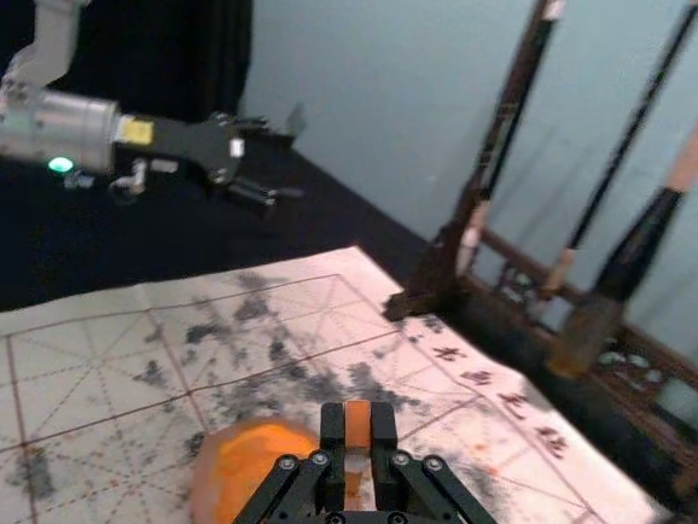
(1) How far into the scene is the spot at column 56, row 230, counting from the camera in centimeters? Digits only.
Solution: 45.7
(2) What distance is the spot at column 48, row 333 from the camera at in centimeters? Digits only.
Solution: 34.2
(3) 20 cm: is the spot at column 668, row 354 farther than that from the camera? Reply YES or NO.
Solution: YES
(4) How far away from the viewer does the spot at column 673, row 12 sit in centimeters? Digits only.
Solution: 38.2
